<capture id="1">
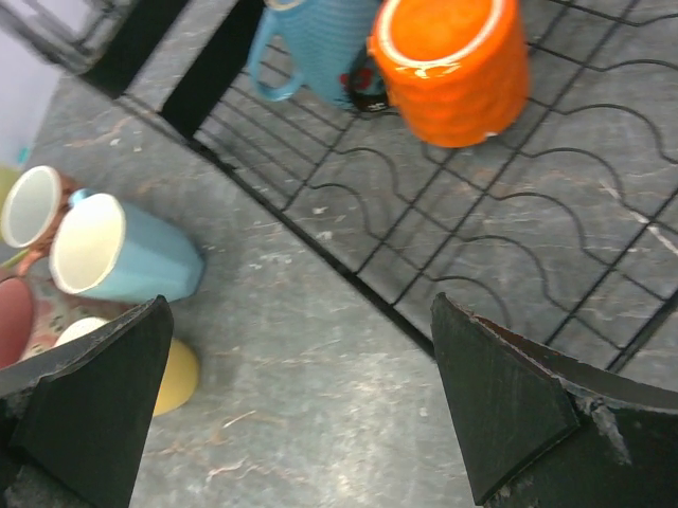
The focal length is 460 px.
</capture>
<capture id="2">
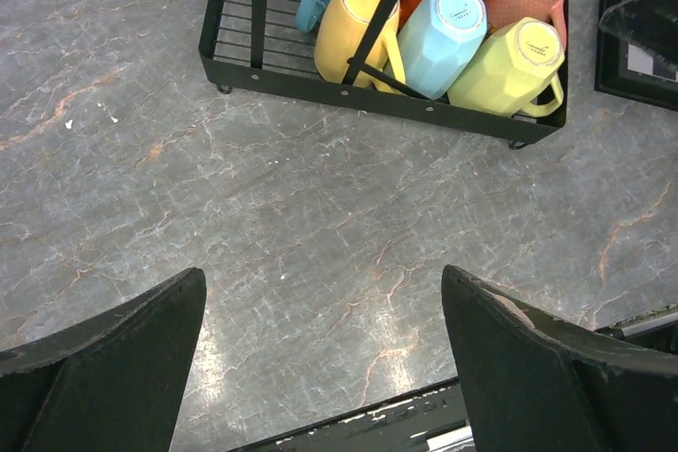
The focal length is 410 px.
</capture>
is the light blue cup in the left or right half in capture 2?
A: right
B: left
A
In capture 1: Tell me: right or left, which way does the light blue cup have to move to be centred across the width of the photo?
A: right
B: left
A
